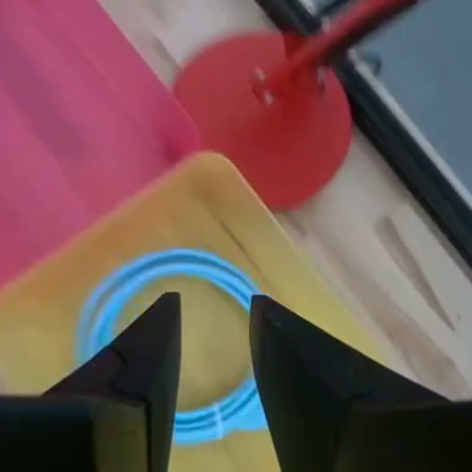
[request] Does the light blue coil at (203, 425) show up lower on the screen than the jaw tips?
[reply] Yes
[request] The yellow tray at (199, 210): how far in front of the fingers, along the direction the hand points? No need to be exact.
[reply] 22 centimetres
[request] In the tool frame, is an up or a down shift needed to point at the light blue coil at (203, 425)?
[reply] Down
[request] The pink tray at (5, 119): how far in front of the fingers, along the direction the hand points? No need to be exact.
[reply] 25 centimetres
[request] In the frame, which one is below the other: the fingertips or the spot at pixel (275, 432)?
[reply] The spot at pixel (275, 432)
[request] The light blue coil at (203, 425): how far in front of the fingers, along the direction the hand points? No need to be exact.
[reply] 13 centimetres
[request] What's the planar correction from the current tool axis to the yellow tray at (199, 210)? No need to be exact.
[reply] 1 centimetre right / 4 centimetres down
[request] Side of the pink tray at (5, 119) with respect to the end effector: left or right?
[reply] Left
